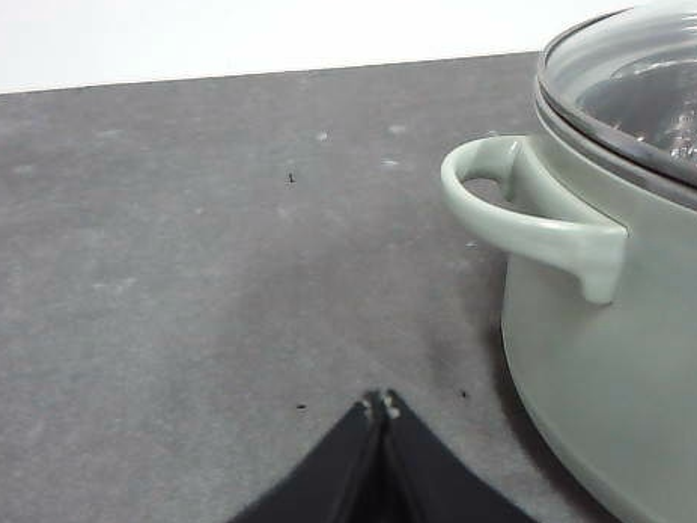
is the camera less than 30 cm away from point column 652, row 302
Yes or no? yes
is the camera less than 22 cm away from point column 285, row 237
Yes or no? no
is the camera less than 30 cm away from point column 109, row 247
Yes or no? no
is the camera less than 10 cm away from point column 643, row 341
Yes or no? no
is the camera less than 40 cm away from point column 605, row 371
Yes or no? yes
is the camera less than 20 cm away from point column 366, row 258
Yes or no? no
